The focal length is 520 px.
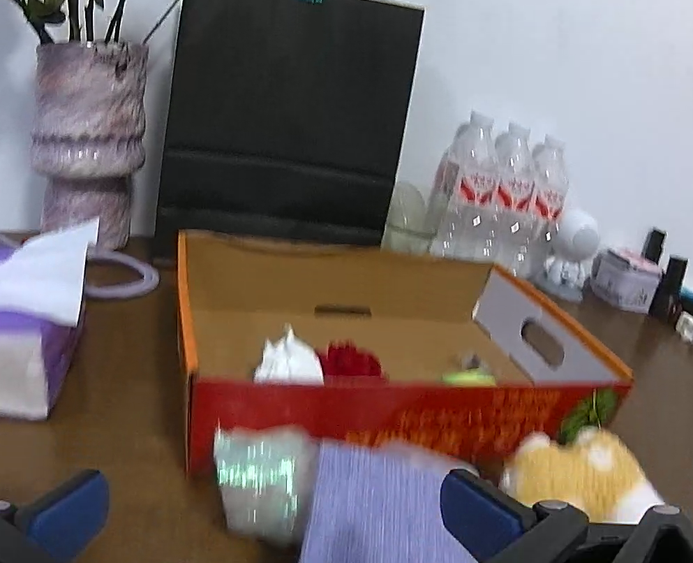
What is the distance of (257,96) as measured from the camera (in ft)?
1.685

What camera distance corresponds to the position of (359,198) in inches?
22.63

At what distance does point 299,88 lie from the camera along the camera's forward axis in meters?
0.522

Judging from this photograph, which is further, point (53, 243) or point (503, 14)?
point (503, 14)

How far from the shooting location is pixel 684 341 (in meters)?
0.716

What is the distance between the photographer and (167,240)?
0.533 meters

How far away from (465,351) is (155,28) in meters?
0.470

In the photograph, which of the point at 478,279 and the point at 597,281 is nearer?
the point at 478,279

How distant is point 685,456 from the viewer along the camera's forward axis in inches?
15.72

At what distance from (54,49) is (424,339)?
47.1cm

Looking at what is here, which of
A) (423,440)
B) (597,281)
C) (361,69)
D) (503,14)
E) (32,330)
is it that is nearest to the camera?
(32,330)

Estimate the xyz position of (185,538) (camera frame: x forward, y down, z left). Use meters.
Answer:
(0.229, 0.128, 0.078)

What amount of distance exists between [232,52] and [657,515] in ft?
1.725

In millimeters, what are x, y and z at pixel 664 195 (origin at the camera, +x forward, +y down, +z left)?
(815, -171, -583)

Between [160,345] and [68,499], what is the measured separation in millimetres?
308

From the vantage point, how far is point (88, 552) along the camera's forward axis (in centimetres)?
20.3

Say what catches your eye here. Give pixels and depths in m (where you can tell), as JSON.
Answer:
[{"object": "purple pouch", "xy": [377, 540], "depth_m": 0.191}, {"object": "small green packet", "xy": [471, 376]}, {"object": "crumpled white tissue", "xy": [287, 357], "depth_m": 0.348}, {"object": "black paper bag", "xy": [289, 114], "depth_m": 0.529}, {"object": "purple tissue box", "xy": [0, 345], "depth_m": 0.252}]

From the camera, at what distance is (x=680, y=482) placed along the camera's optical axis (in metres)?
0.358
